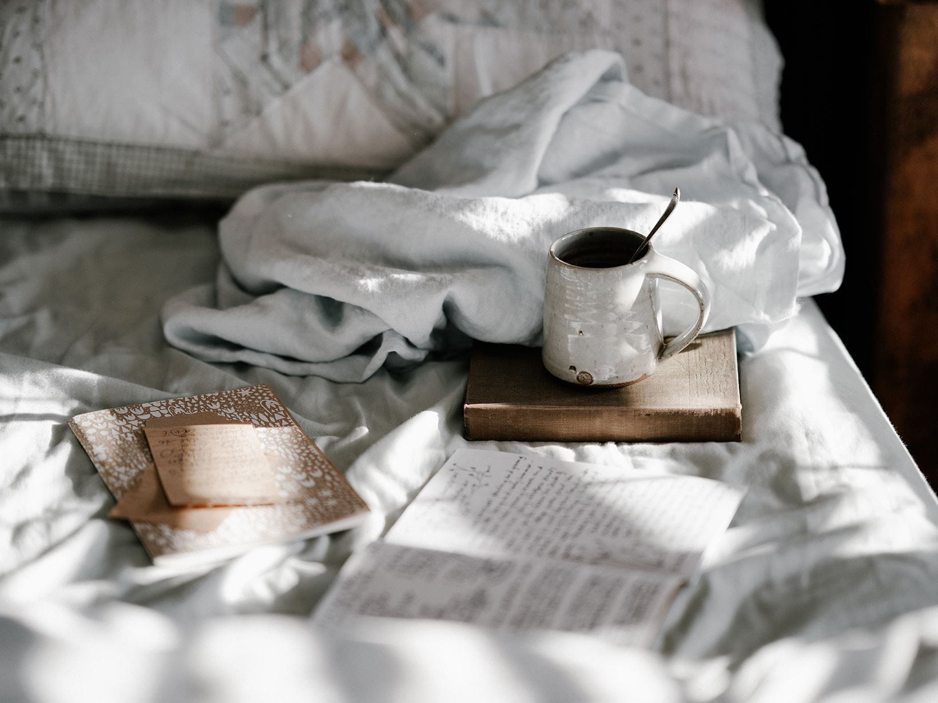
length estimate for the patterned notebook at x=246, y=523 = 207 millimetres
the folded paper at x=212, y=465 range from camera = 920 millimetres
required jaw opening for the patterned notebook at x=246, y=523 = 120 millimetres
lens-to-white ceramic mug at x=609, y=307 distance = 953 millimetres
